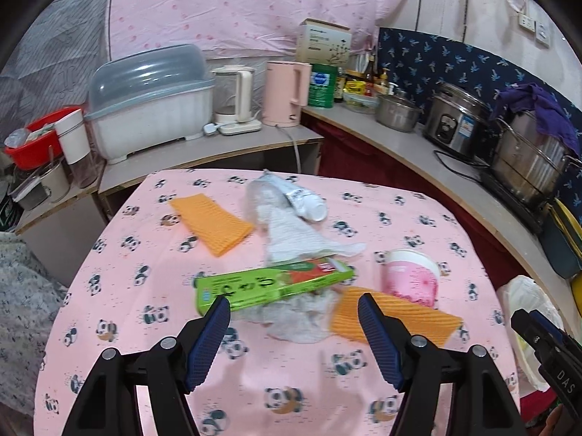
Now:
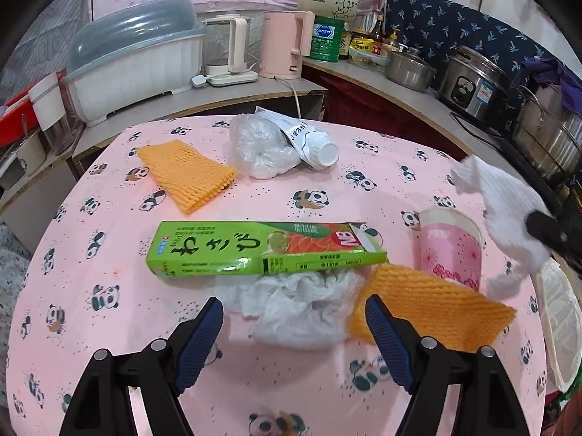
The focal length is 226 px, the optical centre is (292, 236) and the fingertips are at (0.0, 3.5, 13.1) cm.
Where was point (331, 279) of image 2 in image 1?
[318, 297]
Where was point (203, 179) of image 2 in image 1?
[228, 230]
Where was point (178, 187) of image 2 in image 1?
[209, 236]
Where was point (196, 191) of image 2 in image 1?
[223, 240]
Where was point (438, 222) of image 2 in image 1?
[398, 260]
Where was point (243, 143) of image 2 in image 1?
[257, 205]
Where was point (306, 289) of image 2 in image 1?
[302, 304]
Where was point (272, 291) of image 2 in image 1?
[281, 306]
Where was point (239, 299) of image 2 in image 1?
[260, 313]
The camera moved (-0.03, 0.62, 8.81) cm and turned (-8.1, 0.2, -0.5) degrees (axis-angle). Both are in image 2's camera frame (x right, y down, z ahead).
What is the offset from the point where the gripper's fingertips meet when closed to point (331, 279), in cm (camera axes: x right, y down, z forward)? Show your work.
Match in image 1: (318, 297)
Lens distortion: small
Corrected for the turn = (318, 297) rotated by (8.1, -0.2, 0.5) degrees = (316, 264)
Shift in x = 316 - 331 = -15 px
Pixels from centre = 316 - 292 = 24 px
Depth = (focal length · move right - pixels from centre · move ahead) / shift = (226 · (-0.03) - 24 · 8.81) / (-15) = (-6.78 - 211.44) / (-15) = -218.22 / (-15) = 14.5 cm
Right of the camera = (x - centre x) · depth / focal length = (331 - 292) · 14.5 / 226 = 2.5 cm
Down from the camera = (y - centre y) · depth / focal length = (279 - 236) · 14.5 / 226 = 2.8 cm
From the fingertips = (right, down, depth) - fingertips = (2.5, 2.8, 14.5) - (0.0, 3.5, 13.1) = (2.5, -0.7, 1.4) cm
Between the fingers? no
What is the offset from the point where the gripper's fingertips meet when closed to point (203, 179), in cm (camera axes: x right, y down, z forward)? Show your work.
Match in image 1: (228, 230)
Lens distortion: too large to triangulate
Depth ≈ 20.6 cm
Right of the camera ≈ -8.8 cm
Down from the camera ≈ -5.7 cm
From the fingertips = (right, down, depth) - fingertips = (-8.8, -5.7, 20.6) - (0.0, 3.5, 13.1) = (-8.8, -9.2, 7.5) cm
Between the fingers? no
